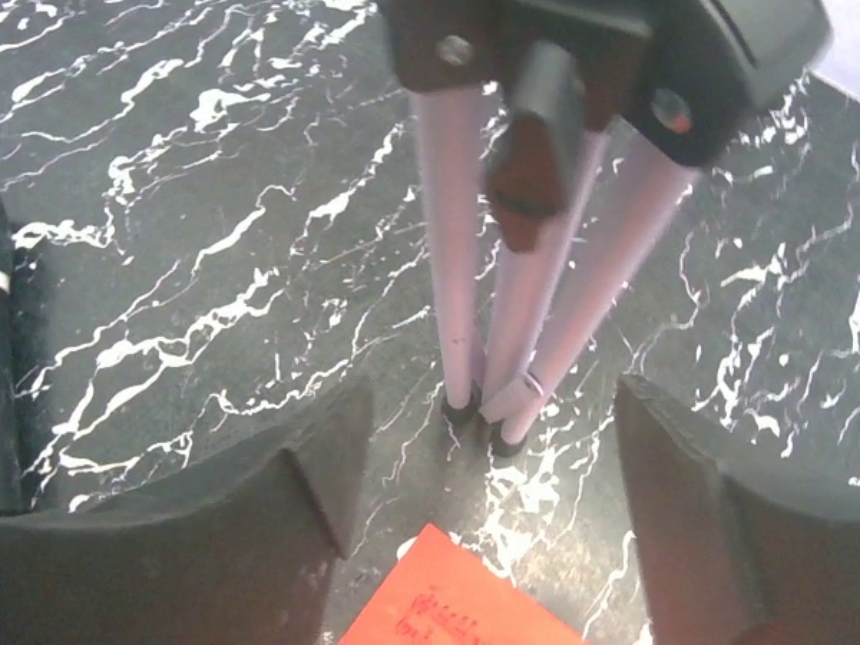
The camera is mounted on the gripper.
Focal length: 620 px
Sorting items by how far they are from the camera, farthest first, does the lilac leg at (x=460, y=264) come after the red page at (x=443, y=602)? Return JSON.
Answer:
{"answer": "yes"}
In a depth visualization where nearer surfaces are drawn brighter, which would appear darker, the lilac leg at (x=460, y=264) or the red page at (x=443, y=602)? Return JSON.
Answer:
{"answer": "the red page"}
